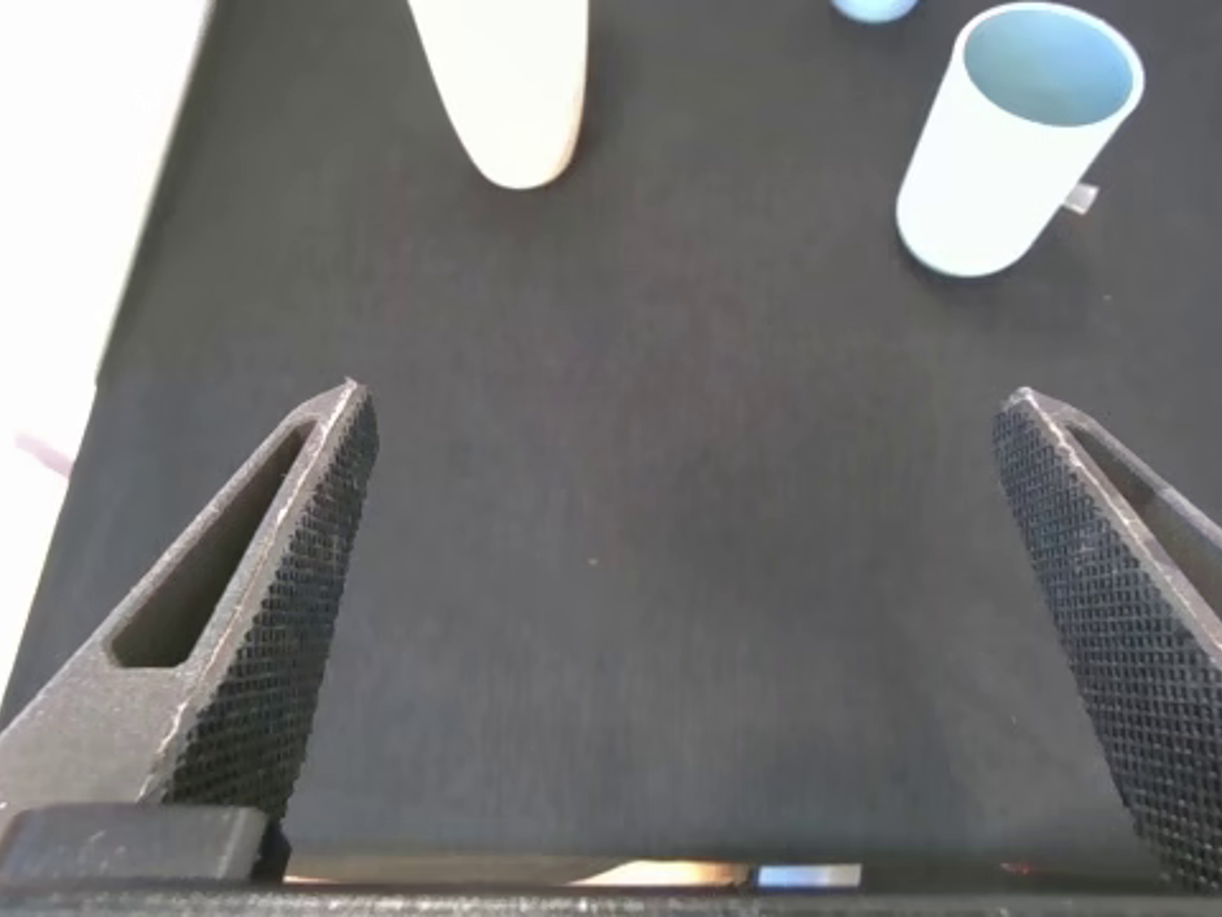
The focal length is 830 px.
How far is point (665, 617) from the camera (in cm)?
33.1
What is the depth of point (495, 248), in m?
0.416
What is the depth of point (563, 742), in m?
0.312
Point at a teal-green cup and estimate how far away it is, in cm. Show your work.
Location: (1009, 141)
Edge pixels: (940, 89), (1074, 187)
Size in pixels = √((1074 − 940)² + (187 − 89)²) = 166 px
Real size ≈ 6.7 cm
Distance = focal length × real size / size in pixels = 830 × 6.7 / 166 = 33.5 cm
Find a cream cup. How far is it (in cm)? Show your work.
Location: (502, 92)
Edge pixels: (439, 94), (584, 94)
Size in pixels = 584 − 439 = 145 px
Real size ≈ 6.9 cm
Distance = focal length × real size / size in pixels = 830 × 6.9 / 145 = 39.5 cm
